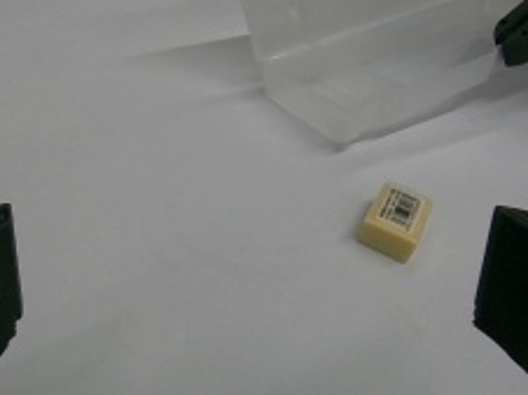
The real-world width of the small yellowish eraser @ (391, 230) is close to 23 mm.
